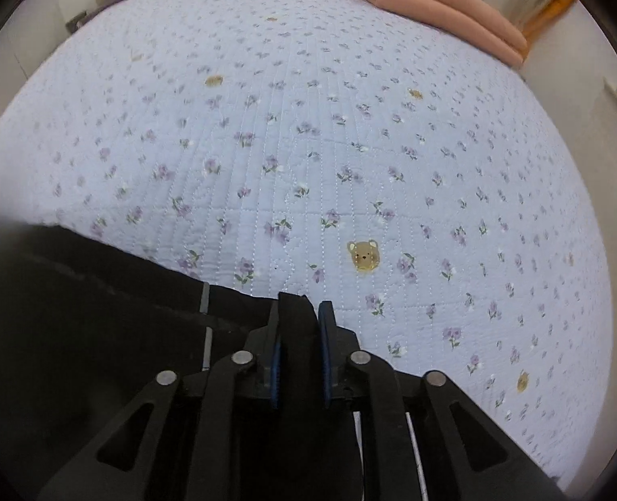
(1) Camera-to-spot at pixel (137, 69) range (mm)? Roughly is fine. Tell me briefly.
Solution: Close to 220 mm.
(2) In three-dimensional space, how far apart are the spot at pixel (469, 155) and the spot at pixel (137, 69) (mm)? Roughly is fine. Tell me briefly.
Solution: That's roughly 470 mm.
(3) What distance separates the spot at pixel (146, 309) from the camera (mm)? Roughly is fine. Tell me briefly.
Solution: Around 120 mm.
(4) what is distance of the spot at pixel (469, 155) to the camera
Give it in mm. Roughly is fine. Tell me briefly.
Solution: Close to 242 mm.
(5) For this image, is the spot at pixel (440, 185) less than 100 mm away from the camera? Answer yes or no.
Solution: No.
(6) hey which is further back, the spot at pixel (501, 287) or the spot at pixel (205, 234)
Tell me briefly.
Solution: The spot at pixel (501, 287) is farther.
(7) How far would I have to move to get from the spot at pixel (247, 165) to the spot at pixel (440, 185) in a straight line (mm)? Roughly is fine. Tell me briefly.
Solution: That's roughly 183 mm.
